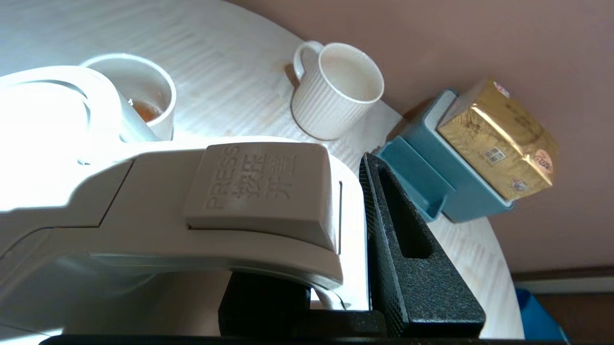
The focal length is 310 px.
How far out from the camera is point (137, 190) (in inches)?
2.67

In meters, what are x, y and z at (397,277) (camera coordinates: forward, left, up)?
(0.067, -0.019, -0.022)

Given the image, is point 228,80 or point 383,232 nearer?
point 383,232

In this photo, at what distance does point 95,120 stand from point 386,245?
0.085 m

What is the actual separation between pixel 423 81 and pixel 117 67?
1.356 feet

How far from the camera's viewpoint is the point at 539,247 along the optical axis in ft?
2.204

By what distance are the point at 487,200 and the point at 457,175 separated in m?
0.051

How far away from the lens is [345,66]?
411 millimetres

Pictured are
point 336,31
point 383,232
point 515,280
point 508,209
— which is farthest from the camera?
point 515,280

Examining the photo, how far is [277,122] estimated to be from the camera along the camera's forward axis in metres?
0.416

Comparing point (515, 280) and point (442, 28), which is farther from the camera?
point (515, 280)

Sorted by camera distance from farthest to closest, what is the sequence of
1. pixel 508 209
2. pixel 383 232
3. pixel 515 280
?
pixel 515 280
pixel 508 209
pixel 383 232

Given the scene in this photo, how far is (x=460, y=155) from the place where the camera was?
0.405 metres

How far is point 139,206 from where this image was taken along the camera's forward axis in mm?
64

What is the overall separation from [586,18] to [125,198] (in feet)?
1.611

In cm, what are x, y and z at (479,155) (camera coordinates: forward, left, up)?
(38.7, -21.6, 2.3)

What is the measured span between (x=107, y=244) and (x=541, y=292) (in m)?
0.946

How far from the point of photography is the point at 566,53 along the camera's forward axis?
38.1 centimetres

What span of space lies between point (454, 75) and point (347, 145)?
0.634ft

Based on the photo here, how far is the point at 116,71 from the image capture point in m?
0.262

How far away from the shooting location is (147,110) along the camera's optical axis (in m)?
0.294

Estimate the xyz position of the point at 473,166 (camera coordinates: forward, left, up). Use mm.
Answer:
(400, -215, 11)

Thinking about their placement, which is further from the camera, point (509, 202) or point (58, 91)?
point (509, 202)
